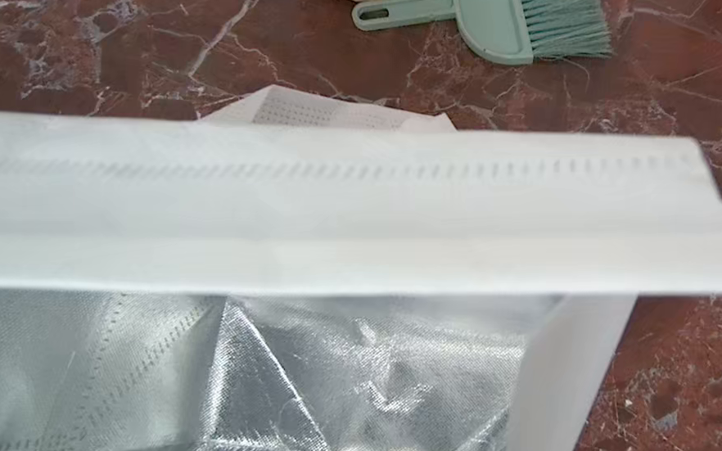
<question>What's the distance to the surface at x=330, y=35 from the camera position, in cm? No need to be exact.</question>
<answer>45</answer>
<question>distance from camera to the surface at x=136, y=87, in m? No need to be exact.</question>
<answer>0.46</answer>
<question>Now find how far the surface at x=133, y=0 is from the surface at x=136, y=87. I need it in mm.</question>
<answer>77</answer>
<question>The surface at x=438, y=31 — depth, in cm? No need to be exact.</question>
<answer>43</answer>
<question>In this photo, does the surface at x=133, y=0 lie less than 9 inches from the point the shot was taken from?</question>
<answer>No.</answer>
